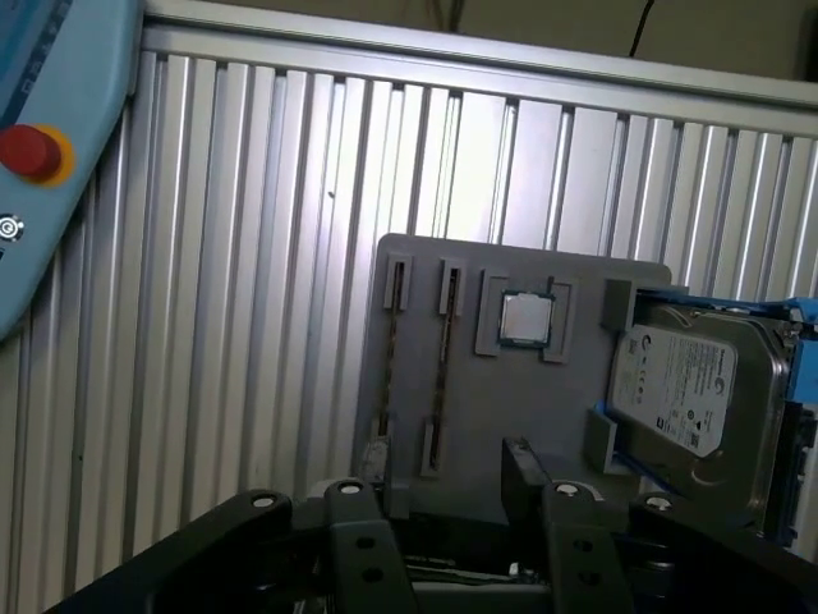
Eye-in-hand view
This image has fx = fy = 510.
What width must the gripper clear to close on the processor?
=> The width across the processor works out to 3.3 centimeters.
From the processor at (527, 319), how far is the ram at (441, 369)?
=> Taking depth into account, the processor and the ram are 6.7 centimeters apart.
